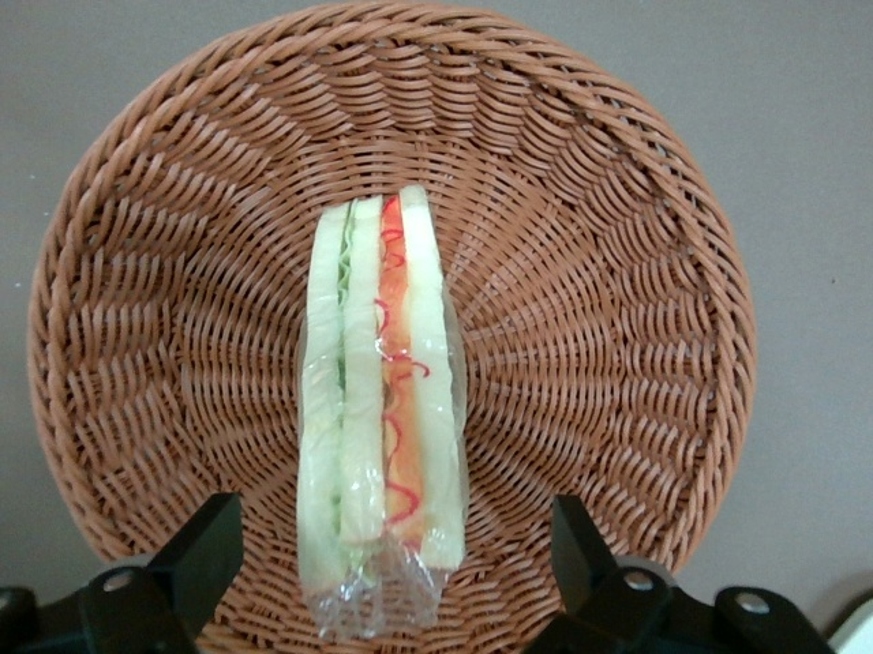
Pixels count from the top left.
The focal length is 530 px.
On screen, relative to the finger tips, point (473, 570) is lower.
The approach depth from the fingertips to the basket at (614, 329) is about 9.7 cm.
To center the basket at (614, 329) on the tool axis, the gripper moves 9.6 cm right and 3.9 cm up.
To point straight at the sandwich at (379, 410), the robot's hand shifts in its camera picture up.
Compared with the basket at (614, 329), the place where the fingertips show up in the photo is lower.
